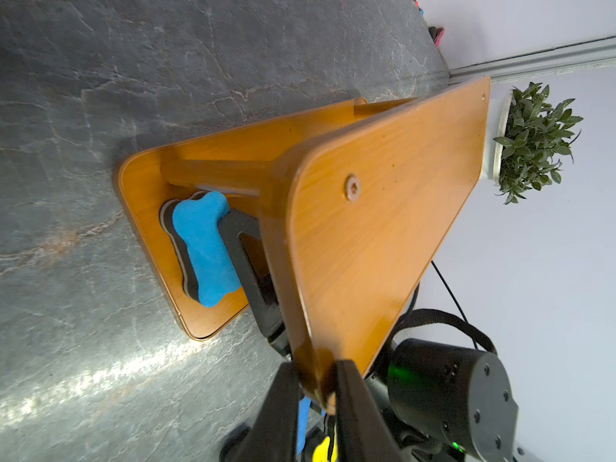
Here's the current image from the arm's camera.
point 615,285 vs point 295,322 farther	Point 615,285
3D distance between point 295,322 and point 262,378	23.1 cm
point 262,378 camera range	27.2 cm
point 32,331 to point 494,384 straight line	24.4 cm
farther one between point 124,426 and point 494,384	Point 124,426
closer to viewer point 318,107 vs point 32,331	Point 32,331
point 318,107 to point 124,426 straight line	29.8 cm
